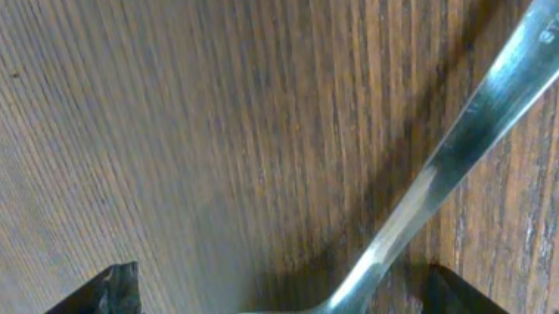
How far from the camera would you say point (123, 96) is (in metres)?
0.107

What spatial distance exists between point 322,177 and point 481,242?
3.2 centimetres

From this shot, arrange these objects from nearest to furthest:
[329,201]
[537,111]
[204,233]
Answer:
[537,111]
[329,201]
[204,233]

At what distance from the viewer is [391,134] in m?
0.085

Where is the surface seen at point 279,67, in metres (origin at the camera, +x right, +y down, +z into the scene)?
(0.000, -0.016, 0.086)

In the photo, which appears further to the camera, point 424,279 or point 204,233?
point 204,233

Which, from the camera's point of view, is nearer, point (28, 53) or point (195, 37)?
point (195, 37)

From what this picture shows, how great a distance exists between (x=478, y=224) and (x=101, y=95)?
0.277ft

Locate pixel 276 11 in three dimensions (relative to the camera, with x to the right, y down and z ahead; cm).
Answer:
(-0.1, -2.5, 8.0)

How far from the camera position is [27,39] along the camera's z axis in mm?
109

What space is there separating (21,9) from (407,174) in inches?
3.59

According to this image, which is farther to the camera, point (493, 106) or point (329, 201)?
point (329, 201)

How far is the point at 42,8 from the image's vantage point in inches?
4.01

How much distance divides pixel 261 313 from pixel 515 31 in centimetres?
9.3

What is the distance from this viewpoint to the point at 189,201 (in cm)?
11.7

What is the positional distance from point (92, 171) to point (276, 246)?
53mm

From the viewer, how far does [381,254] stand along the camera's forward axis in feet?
0.329

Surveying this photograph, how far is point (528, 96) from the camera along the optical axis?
0.071 metres

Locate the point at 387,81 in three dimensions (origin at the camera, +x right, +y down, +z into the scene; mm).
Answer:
(18, -13, 80)

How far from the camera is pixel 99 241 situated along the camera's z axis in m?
0.143

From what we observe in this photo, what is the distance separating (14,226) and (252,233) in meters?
0.094

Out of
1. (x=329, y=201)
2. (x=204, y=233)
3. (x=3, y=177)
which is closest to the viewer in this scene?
(x=329, y=201)

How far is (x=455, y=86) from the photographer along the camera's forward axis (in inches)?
2.98
